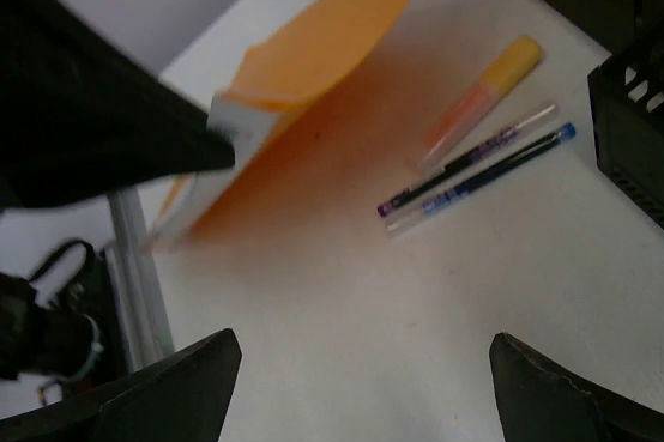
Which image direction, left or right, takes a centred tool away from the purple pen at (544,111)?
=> left
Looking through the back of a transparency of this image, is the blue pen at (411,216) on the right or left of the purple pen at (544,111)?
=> right
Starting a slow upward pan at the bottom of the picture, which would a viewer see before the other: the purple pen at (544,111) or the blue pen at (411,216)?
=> the blue pen
